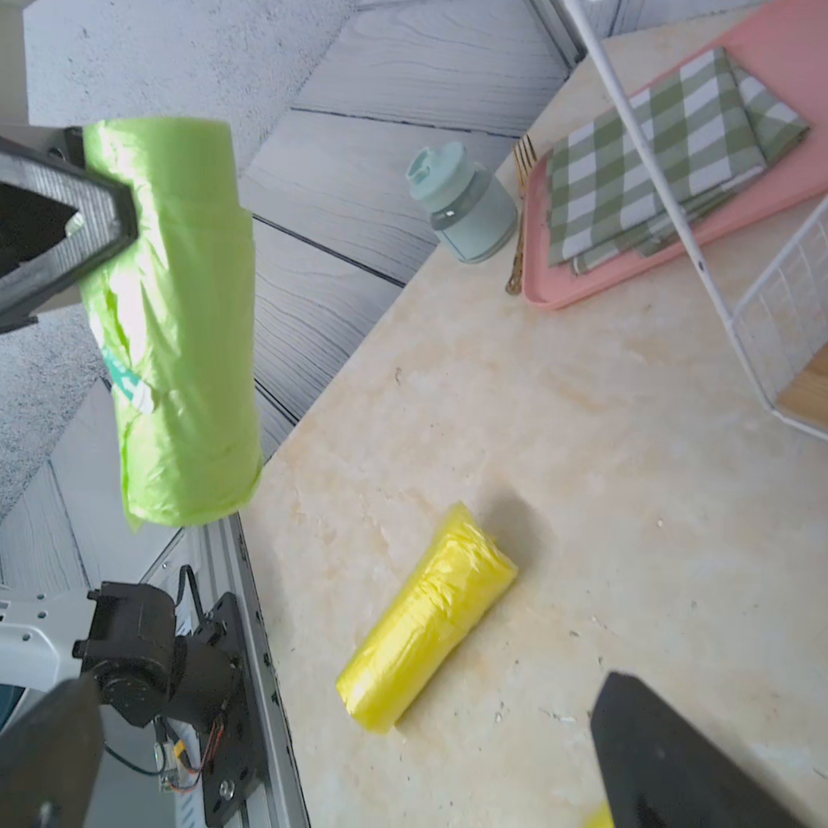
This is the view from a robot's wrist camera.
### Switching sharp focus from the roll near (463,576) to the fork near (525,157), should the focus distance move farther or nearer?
farther

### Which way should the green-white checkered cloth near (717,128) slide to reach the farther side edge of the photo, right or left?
left

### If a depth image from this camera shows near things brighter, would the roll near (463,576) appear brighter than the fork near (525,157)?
yes

